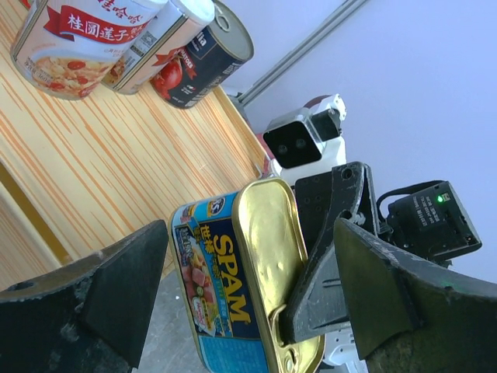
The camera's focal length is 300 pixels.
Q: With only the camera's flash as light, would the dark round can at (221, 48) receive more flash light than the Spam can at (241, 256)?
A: no
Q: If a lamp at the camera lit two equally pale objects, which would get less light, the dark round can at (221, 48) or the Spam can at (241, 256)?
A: the dark round can
